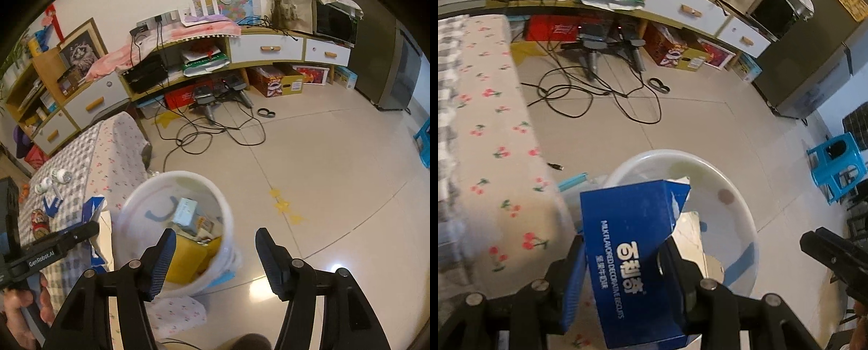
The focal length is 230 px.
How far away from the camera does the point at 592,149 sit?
563 mm

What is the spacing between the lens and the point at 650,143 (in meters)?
0.670

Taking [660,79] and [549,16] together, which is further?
[660,79]

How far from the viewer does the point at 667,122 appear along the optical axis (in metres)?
0.756

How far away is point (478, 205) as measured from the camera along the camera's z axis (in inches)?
4.75

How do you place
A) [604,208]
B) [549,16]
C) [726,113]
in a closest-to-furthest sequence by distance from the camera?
[604,208]
[549,16]
[726,113]

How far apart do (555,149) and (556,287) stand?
0.496 m

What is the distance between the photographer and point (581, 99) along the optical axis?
0.623 meters

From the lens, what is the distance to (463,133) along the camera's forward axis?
0.134 metres

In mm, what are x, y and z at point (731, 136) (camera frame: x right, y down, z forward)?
(346, -168, 932)

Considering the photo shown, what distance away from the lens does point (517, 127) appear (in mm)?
164

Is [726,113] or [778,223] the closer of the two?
[778,223]

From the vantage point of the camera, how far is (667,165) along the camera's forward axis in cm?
24.9

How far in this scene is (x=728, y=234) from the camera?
261 mm

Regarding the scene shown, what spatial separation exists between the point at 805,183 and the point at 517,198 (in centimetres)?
151.5

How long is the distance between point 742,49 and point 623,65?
812 millimetres

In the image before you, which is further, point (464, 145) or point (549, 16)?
point (549, 16)

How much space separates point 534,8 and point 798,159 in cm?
165.9

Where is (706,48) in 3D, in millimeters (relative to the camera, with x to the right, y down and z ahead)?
(316, -705, 1093)

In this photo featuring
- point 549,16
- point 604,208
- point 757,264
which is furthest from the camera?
point 549,16

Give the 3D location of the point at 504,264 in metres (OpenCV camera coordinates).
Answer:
(-0.095, 0.058, 0.113)

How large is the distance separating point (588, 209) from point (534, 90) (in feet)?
1.990

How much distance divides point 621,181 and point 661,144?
504 millimetres
